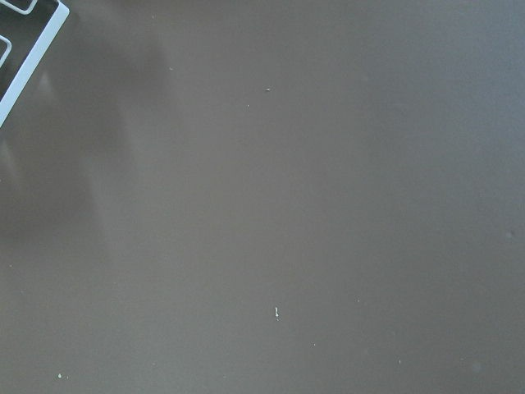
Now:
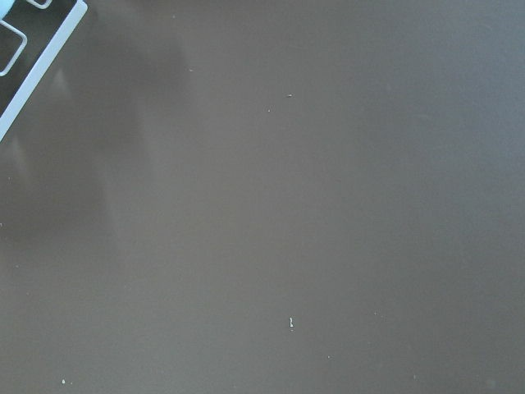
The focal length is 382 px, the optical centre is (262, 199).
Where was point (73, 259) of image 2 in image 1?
[64, 258]
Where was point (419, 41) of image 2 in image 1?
[394, 30]
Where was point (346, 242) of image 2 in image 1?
[328, 232]
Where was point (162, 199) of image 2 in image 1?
[147, 196]
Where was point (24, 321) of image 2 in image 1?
[19, 319]
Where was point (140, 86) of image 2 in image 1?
[122, 86]
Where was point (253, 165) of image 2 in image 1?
[234, 159]
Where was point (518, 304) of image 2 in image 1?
[499, 287]
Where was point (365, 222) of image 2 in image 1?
[346, 212]
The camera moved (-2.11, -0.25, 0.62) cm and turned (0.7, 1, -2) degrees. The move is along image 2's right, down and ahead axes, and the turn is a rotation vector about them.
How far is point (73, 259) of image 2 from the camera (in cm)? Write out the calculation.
Match in image 1: (64, 258)
Lens distortion: small
With the camera's turn undone = (64, 258) rotated by (-0.7, -1, 2) degrees = (53, 256)
Shift in x = 53 - 73 = -20 px
Pixels from centre = 53 - 262 = -209 px
Depth = (focal length * move right - pixels from centre * move ahead) / shift = (382 * (-2.11) - (-209) * 0.62) / (-20) = (-806.02 - (-129.58)) / (-20) = -676.44 / (-20) = 33.8 cm
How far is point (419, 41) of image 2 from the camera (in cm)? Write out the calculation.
Match in image 1: (394, 30)
Lens distortion: small
With the camera's turn undone = (394, 30) rotated by (-0.7, -1, 2) degrees = (392, 41)
Shift in x = 392 - 419 = -27 px
Pixels from centre = 392 - 262 = 130 px
Depth = (focal length * move right - pixels from centre * move ahead) / shift = (382 * (-2.11) - 130 * 0.62) / (-27) = (-806.02 - 80.6) / (-27) = -886.62 / (-27) = 32.8 cm
